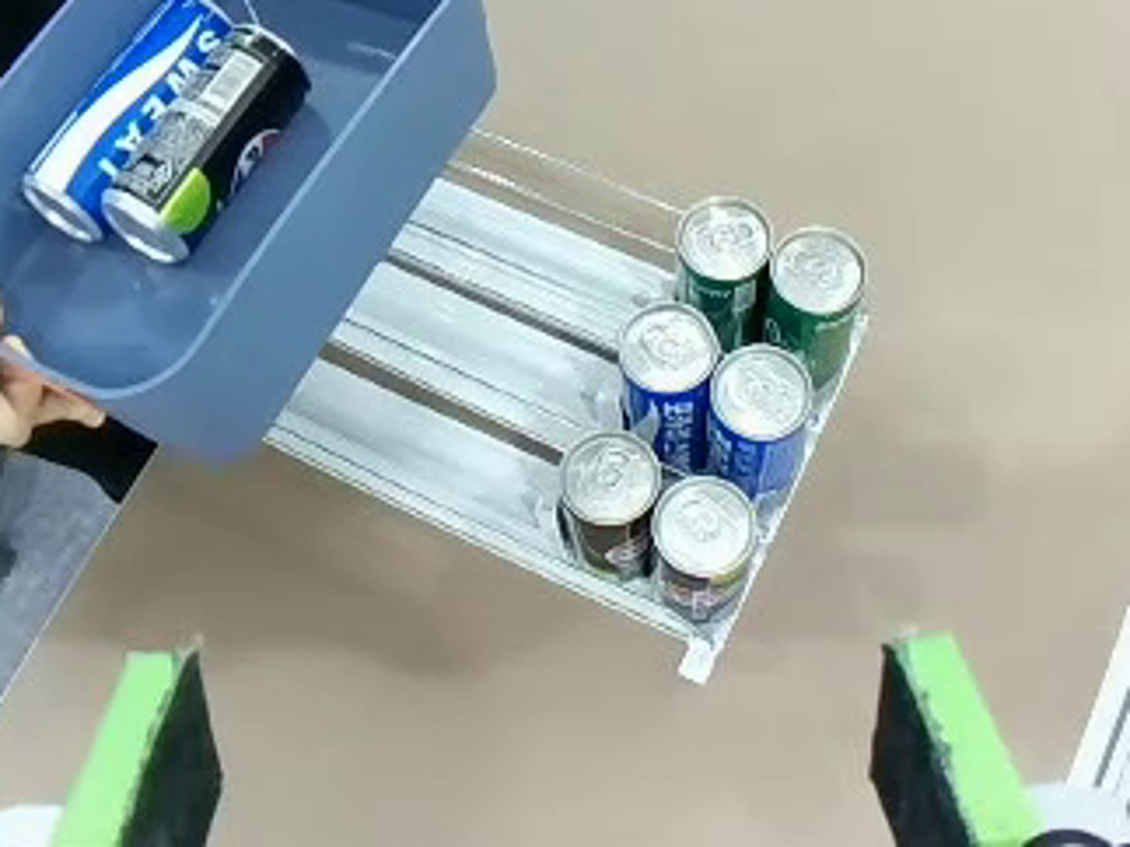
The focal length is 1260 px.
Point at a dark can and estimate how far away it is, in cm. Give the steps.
Pixel: (218, 127)
Edges: (133, 242), (286, 42)
Apparent size = sqrt((286 - 133)**2 + (242 - 42)**2) = 252 px
Physical size ~ 12.7 cm
Distance from the camera = focal length * physical size / apparent size = 1260 * 12.7 / 252 = 63.5 cm
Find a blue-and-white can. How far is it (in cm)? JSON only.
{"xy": [71, 176], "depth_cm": 59.0}
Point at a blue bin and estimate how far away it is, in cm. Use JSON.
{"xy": [197, 351], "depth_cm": 52.1}
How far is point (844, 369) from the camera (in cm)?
74.3
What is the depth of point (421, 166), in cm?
63.6
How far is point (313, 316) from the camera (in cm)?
59.6
